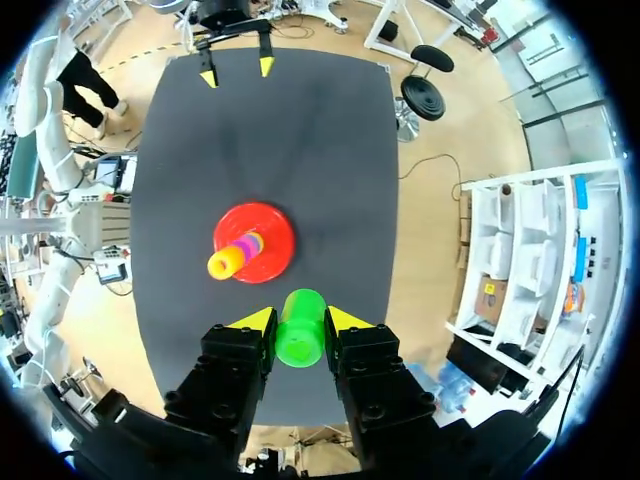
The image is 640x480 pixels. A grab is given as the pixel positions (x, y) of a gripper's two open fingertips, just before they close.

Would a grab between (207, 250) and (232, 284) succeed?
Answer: Yes

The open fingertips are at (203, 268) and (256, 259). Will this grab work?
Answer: Yes

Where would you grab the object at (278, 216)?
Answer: [[208, 252], [236, 281]]

